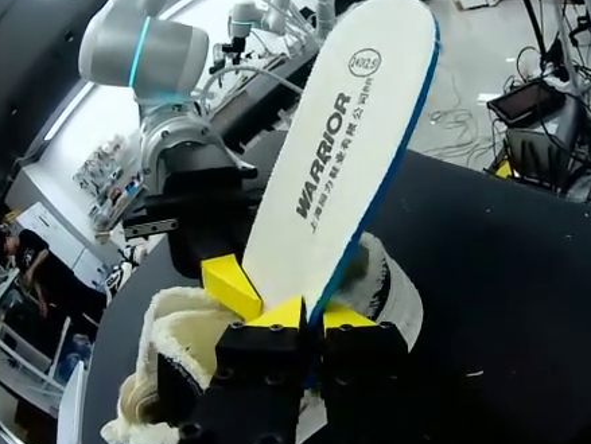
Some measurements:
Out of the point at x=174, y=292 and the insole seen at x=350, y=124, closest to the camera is the insole seen at x=350, y=124.
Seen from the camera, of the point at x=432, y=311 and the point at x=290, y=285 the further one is the point at x=432, y=311.
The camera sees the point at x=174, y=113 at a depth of 287 mm.
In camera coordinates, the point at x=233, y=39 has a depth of 1163 mm.
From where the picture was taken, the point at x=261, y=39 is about 3133 mm away.
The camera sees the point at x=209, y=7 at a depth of 3483 mm.
